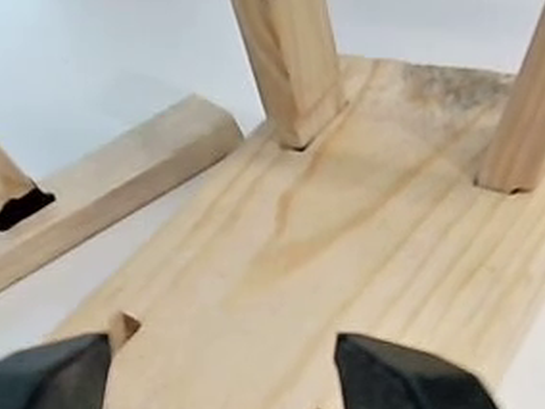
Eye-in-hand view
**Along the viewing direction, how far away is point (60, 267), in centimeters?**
26.7 centimeters.

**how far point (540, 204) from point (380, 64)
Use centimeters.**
11.5 centimeters.

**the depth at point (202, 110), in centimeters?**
31.6 centimeters.

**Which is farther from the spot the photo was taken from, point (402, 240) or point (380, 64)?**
Point (380, 64).

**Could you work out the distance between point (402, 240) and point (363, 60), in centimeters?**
12.3 centimeters.

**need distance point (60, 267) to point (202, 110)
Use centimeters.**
11.0 centimeters.

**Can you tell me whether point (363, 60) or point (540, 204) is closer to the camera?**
Point (540, 204).

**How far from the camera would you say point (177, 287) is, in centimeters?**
20.8 centimeters.

